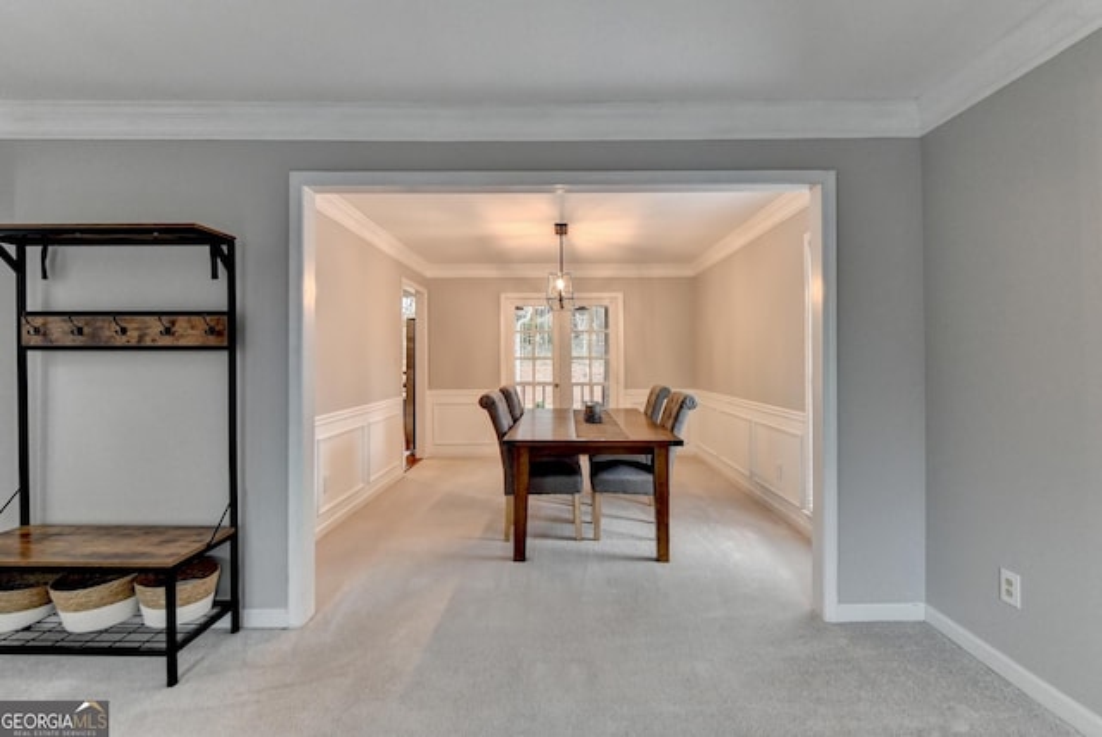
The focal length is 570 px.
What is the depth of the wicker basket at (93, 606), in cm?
216.2
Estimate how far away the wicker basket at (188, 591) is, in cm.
222.9
